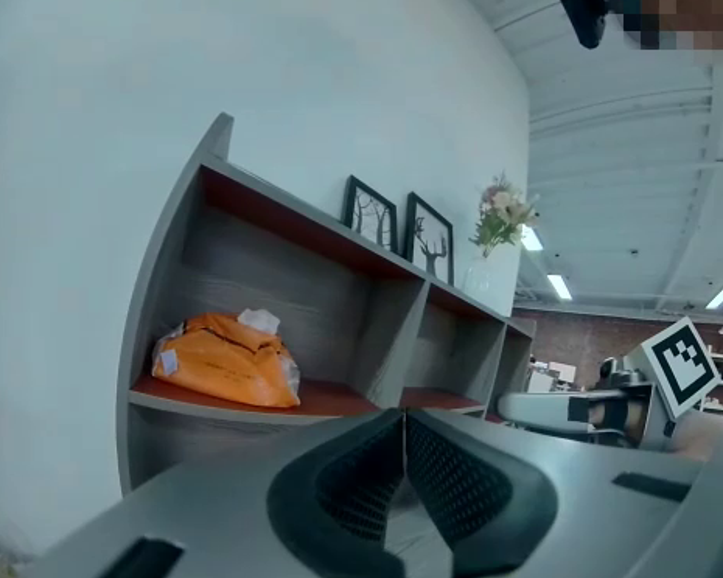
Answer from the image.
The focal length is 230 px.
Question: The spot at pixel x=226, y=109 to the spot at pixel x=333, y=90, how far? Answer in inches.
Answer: 8 inches.

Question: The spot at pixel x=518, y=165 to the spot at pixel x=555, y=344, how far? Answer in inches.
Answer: 180 inches.

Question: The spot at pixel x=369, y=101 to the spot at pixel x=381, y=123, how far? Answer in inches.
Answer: 2 inches.

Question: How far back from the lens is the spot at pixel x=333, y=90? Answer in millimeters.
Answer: 390 millimeters.

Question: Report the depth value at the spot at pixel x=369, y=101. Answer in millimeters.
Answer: 434 millimeters.

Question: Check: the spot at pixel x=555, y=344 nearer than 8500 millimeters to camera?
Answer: Yes.

